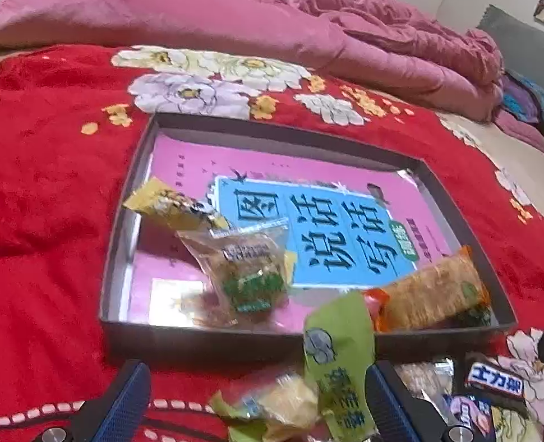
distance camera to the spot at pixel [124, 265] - 0.20 meters
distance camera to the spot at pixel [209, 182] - 0.29 meters
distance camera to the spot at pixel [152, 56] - 0.47 meters
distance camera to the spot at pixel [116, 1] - 0.50 meters
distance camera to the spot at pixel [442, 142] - 0.50 meters
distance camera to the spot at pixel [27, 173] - 0.24 meters
